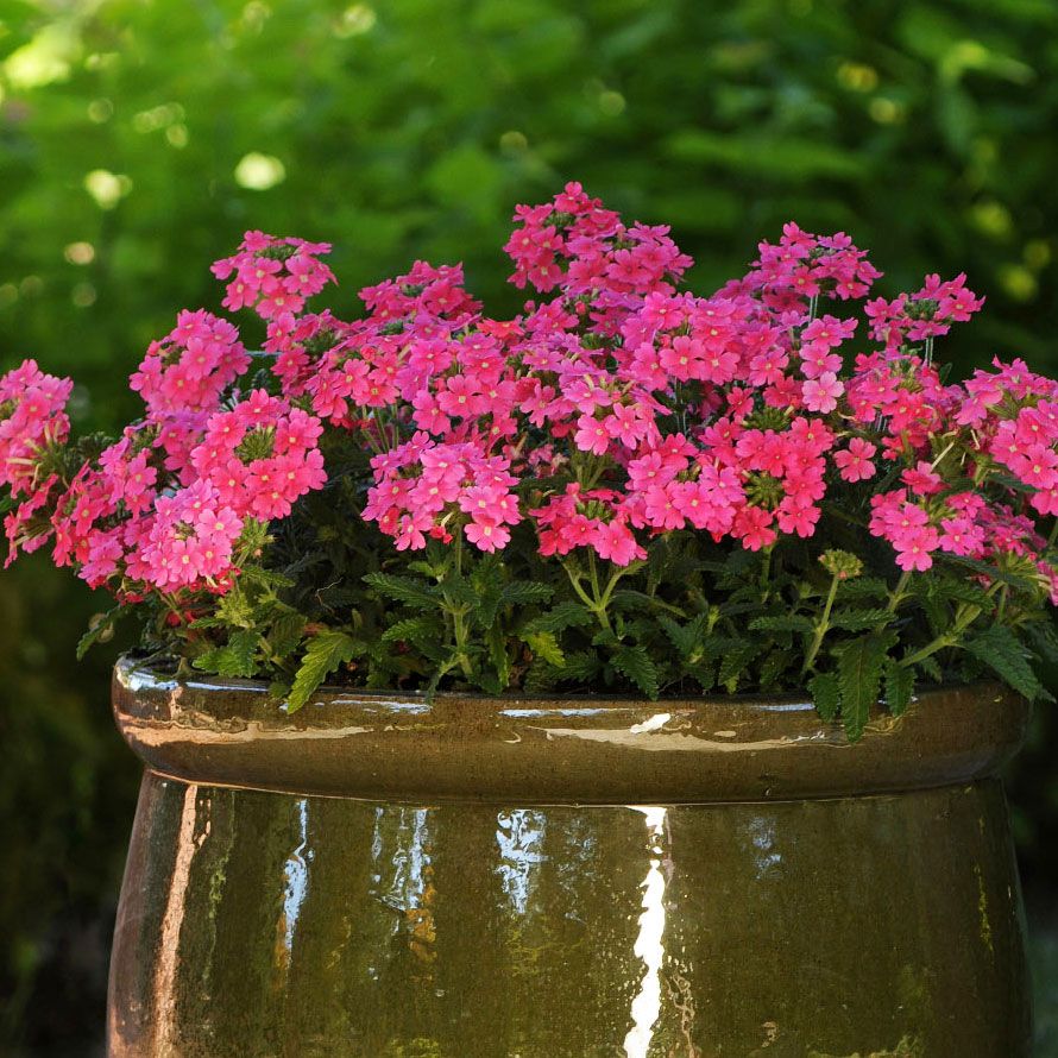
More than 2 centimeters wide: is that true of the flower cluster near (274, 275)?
yes

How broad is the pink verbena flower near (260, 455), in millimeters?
49 millimeters

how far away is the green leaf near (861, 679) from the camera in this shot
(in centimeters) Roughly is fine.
90 centimeters

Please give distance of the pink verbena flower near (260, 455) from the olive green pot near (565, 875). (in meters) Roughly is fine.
0.19 meters

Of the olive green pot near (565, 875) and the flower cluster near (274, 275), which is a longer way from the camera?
the flower cluster

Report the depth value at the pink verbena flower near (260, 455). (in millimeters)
927 millimeters

